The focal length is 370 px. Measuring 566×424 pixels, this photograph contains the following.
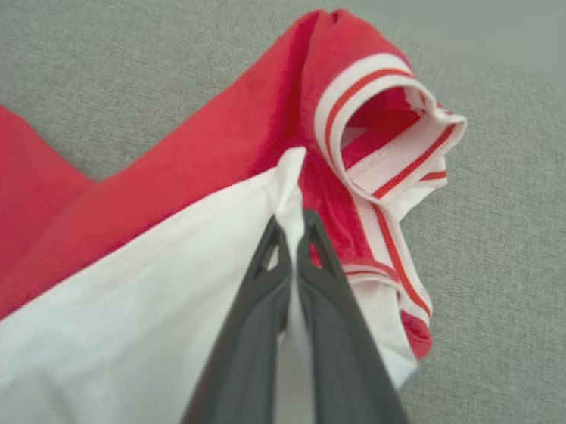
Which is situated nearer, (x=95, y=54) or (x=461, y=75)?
(x=95, y=54)

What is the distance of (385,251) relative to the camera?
0.151 m

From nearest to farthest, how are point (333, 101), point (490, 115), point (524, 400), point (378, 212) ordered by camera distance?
point (333, 101) < point (378, 212) < point (524, 400) < point (490, 115)

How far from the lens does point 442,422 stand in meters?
0.175

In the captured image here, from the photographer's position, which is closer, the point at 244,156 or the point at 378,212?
the point at 244,156

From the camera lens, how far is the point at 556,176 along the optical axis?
234 millimetres

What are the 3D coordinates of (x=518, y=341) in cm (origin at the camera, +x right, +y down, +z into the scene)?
(12.0, 6.6, 19.4)

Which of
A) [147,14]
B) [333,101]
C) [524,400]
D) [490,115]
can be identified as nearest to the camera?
[333,101]

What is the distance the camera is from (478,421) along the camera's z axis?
7.01 inches

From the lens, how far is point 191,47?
0.708ft

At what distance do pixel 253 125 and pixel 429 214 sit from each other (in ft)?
0.400

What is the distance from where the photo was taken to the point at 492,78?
0.848 ft

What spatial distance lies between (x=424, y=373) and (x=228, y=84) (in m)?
0.180

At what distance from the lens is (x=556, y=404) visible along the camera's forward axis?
0.617ft

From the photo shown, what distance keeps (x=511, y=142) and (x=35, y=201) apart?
0.267 meters

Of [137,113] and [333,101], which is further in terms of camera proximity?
[137,113]

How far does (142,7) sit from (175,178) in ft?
0.527

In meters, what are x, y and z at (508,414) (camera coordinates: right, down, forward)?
(0.108, 0.097, 0.182)

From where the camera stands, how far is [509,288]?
202 millimetres

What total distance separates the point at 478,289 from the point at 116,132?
0.669 feet

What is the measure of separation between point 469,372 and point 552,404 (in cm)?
4.8

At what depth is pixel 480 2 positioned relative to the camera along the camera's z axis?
51.4 centimetres

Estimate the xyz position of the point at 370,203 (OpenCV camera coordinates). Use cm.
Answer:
(3.4, -0.3, 14.8)
